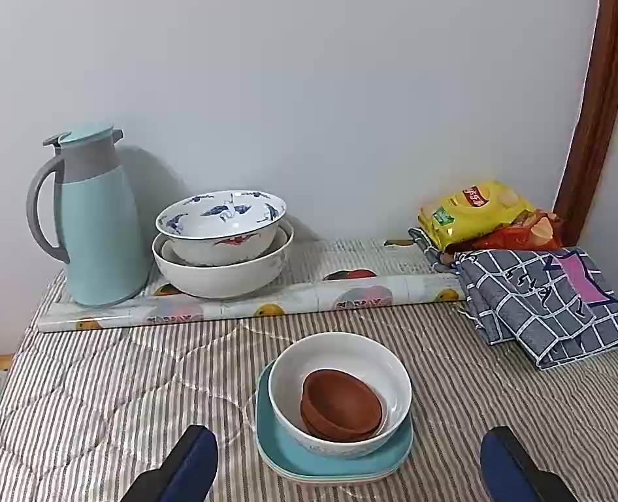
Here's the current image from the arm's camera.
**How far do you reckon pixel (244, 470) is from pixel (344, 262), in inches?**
About 14.6 inches.

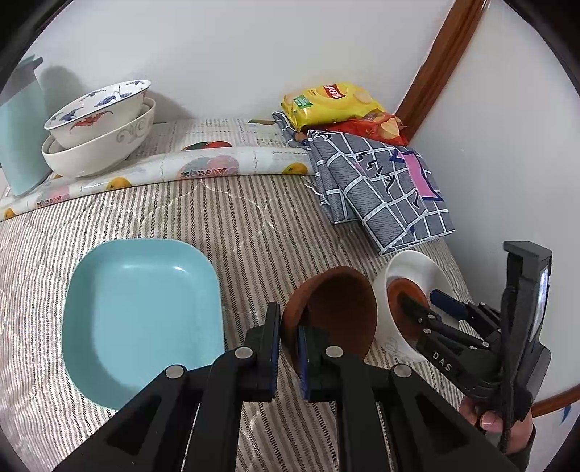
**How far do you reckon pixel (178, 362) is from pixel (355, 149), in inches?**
About 13.1 inches.

